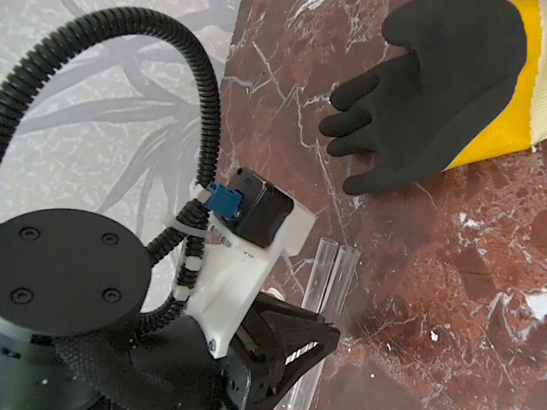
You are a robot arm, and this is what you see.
What's the distance from my viewpoint to pixel [405, 261] (centimetres)?
about 30.6 cm
Depth of pixel [135, 285] from the viewer (centimetres)?
about 20.1 cm
Tell me if pixel [303, 394] is nearer to the camera than 70 cm. Reply YES or NO.
YES
Check if pixel [514, 11] is closer to camera than pixel [371, 268]. Reply YES or NO.
YES
Pixel [126, 134] is how far from the camera (centimetres)?
about 70.3 cm
Pixel [371, 268] is how far from pixel [405, 261] (centimetres)?
about 3.6 cm
What's the length of the vector from pixel [135, 285] to pixel [514, 11] (centimetres)?
about 23.4 cm
